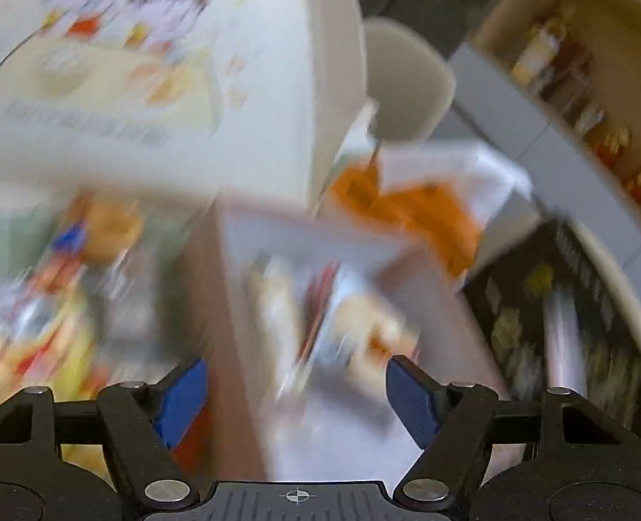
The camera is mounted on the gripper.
Is it more than 10 centimetres from the camera to the point at column 205, row 519?
Nope.
Which is closer to where the photo was taken from, the point at column 600, row 104 or the point at column 66, row 1?
point at column 66, row 1
Estimate depth: the point at column 43, row 87. In cm, please. Leave out the unit.
22.9
What's the distance to the point at column 231, row 261 from the camera position in cm? Leave out the unit.
23.3
Could you work out the distance between the point at column 66, row 1 and the point at column 231, row 261 in cm? Leave out the unit.
21.0
How far away does the point at column 126, row 190 sit from the point where this was shot in cm? Leave out the unit.
28.0
What is the true 3D distance from the point at column 126, row 190 to the point at column 600, row 104 in cm? Leave out the unit.
135.6
